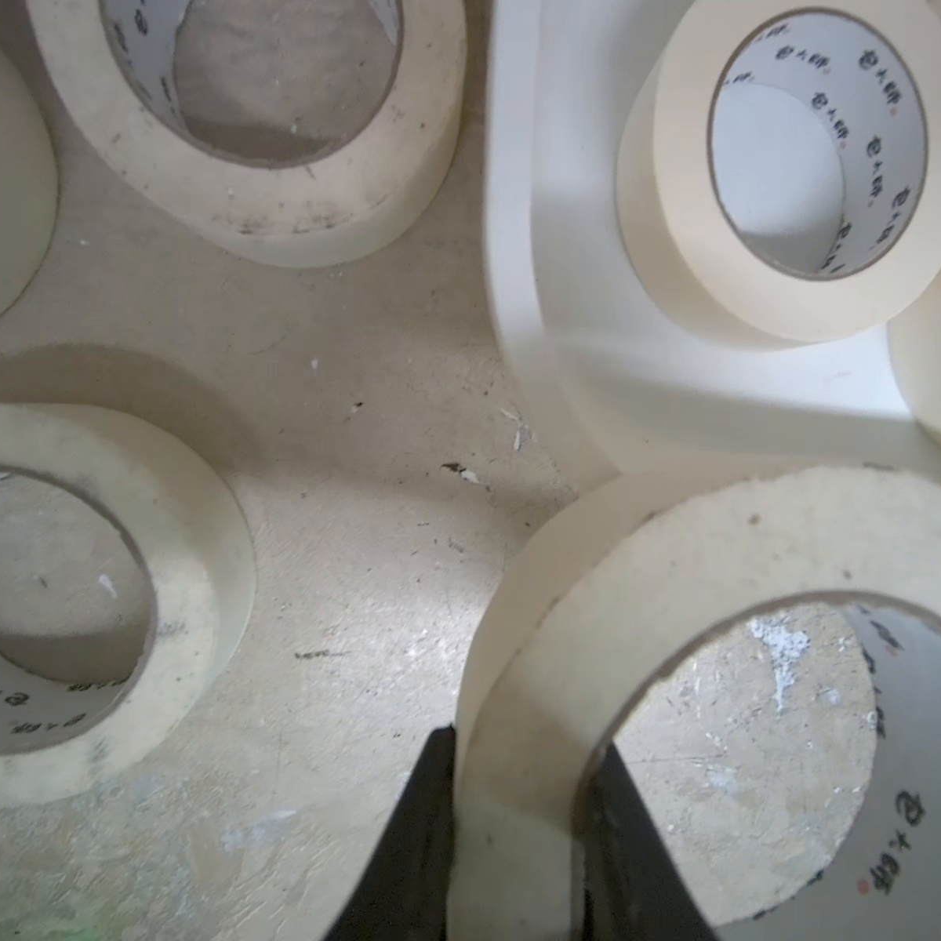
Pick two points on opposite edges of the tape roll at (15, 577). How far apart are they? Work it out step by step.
True size: about 11.0 cm
Edge pixels: (15, 405), (15, 804)
Size in pixels = 804 - 405 = 399 px
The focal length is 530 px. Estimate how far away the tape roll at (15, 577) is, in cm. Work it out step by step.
Depth = focal length * true size / size in pixels = 530 * 11.0 / 399 = 14.6 cm
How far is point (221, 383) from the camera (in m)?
0.188
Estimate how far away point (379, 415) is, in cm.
19.7
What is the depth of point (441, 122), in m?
0.157
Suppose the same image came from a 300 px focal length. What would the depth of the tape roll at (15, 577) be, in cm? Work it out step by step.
Depth = focal length * true size / size in pixels = 300 * 11.0 / 399 = 8.3 cm
